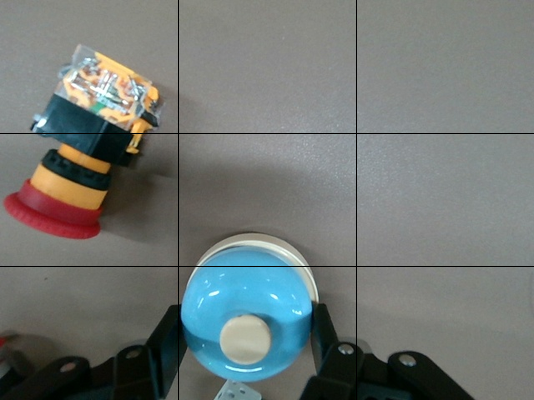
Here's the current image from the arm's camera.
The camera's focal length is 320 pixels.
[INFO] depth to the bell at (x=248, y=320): 12.2 cm.
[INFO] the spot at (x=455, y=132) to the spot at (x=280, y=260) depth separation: 2.4 cm.
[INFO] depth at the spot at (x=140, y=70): 15.7 cm.
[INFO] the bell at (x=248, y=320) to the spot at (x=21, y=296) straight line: 12.8 cm.
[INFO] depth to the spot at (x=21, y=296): 16.5 cm.
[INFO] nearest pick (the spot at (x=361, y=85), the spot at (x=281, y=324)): The spot at (x=281, y=324).
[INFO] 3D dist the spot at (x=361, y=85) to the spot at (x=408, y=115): 2.9 cm.
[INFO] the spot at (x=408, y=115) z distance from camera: 16.2 cm.
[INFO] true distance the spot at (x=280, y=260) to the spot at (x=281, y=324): 2.6 cm.
